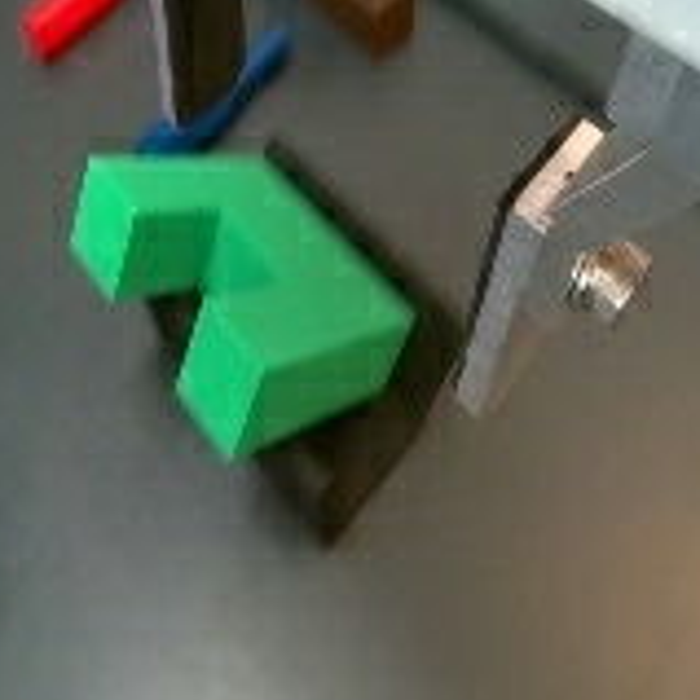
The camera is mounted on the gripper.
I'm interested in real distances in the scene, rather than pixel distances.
Between the point at (314, 138) and the point at (539, 416), the distance is 16 centimetres.
Between the point at (548, 248) and the point at (85, 204), the distance is 20 centimetres.
Between the point at (367, 283) and the point at (446, 688), the distance is 13 centimetres.
